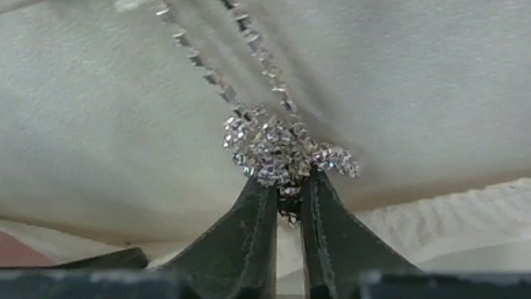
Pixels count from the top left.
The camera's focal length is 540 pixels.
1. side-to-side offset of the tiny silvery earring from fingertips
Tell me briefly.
Around 0.3cm left.
